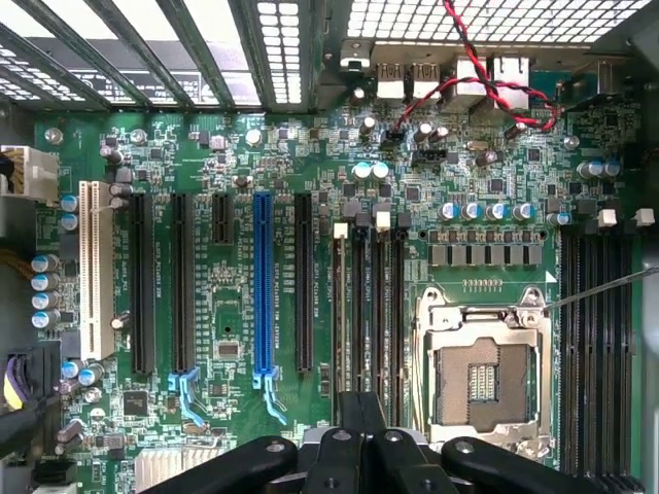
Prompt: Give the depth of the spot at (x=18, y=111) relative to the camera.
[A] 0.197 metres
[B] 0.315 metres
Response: A

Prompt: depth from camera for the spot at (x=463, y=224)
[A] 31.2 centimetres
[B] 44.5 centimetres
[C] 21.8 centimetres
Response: C

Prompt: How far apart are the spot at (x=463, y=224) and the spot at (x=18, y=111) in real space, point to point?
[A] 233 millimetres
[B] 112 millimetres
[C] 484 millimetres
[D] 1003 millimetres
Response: A

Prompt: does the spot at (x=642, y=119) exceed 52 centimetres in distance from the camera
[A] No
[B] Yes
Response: A

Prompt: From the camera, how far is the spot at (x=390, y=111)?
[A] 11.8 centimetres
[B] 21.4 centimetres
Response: B

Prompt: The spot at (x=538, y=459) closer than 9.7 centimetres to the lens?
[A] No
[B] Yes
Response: A

